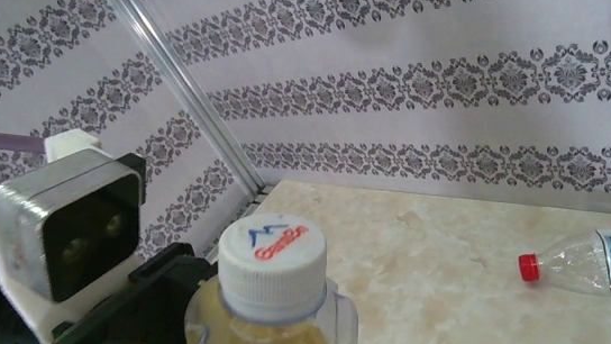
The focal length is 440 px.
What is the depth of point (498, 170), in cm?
61.9
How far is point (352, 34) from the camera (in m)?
0.594
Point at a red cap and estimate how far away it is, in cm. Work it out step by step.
Location: (528, 264)
Opposite edges: (526, 254), (531, 281)
Size in pixels = sqrt((531 - 526)**2 + (281 - 254)**2) = 27 px
True size ~ 3.3 cm
Depth = focal length * true size / size in pixels = 440 * 3.3 / 27 = 53.8 cm
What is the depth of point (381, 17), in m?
0.550
